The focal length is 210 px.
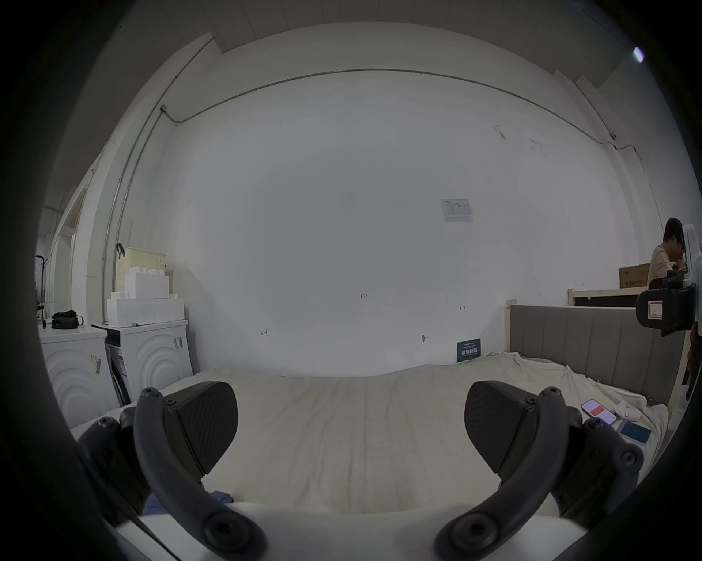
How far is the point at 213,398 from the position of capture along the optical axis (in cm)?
6.9

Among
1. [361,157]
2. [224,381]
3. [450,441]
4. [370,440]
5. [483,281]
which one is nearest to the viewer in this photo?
[450,441]

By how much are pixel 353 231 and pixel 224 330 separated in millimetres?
1092

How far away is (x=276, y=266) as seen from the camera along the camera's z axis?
4.035 feet

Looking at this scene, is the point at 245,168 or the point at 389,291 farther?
the point at 245,168

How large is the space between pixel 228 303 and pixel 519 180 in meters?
2.41

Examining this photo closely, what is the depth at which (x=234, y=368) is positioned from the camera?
47.18 inches

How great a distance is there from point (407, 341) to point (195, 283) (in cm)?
152.6

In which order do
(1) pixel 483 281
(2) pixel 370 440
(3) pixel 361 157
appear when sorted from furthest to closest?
(3) pixel 361 157, (1) pixel 483 281, (2) pixel 370 440

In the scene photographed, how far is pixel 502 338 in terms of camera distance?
1125mm

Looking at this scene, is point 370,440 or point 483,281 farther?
point 483,281

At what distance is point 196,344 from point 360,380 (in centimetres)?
123.4

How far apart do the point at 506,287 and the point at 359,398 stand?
117.3cm

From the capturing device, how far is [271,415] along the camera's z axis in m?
0.65

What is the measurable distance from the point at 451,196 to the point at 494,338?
99.5 centimetres

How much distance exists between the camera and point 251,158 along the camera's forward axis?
129.2 cm

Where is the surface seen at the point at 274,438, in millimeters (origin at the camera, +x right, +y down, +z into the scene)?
(-247, 506, 509)

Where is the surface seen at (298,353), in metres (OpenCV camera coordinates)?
(-0.322, 0.438, 1.184)

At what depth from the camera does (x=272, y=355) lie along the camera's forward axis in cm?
119.1

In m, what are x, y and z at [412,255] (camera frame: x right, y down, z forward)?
(0.363, -0.152, 1.198)

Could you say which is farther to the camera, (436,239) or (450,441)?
(436,239)

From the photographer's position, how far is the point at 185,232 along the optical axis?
1291mm

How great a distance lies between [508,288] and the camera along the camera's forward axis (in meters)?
1.15
